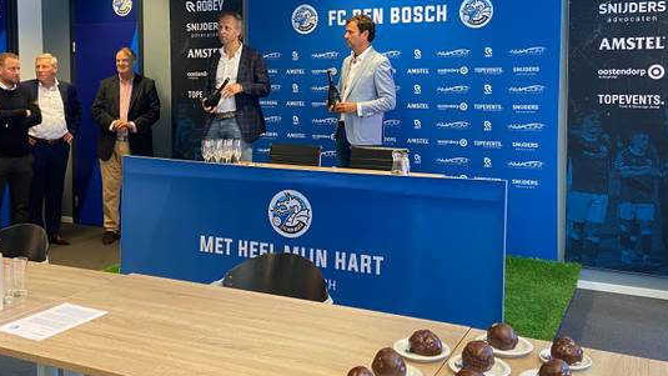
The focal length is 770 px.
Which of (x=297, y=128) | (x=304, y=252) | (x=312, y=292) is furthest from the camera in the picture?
(x=297, y=128)

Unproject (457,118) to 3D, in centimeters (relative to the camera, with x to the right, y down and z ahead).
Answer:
(98, -56, 617)

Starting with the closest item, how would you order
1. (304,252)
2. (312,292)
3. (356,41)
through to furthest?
(312,292), (304,252), (356,41)

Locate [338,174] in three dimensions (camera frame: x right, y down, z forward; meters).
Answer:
(0.02, -0.07, 3.97)

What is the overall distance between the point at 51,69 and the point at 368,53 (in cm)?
308

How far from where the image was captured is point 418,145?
6.34 meters

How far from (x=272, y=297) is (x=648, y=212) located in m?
3.90

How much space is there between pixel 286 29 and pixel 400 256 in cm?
350

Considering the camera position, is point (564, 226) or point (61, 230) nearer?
point (564, 226)

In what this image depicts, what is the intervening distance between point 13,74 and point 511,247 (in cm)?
430

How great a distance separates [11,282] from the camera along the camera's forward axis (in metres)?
2.38

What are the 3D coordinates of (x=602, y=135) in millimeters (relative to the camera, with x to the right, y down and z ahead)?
(1927, -377, 5638)

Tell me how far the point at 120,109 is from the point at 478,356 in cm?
593

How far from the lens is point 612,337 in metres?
4.67

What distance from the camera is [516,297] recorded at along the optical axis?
5119mm

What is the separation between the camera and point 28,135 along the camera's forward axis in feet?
21.4

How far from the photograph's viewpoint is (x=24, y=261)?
2.41 meters

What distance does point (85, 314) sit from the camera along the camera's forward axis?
7.35 feet

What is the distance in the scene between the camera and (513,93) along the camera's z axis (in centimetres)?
592

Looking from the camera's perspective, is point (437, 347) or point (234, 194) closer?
point (437, 347)

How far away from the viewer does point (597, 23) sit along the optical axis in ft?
18.3

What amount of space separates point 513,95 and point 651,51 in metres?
0.99
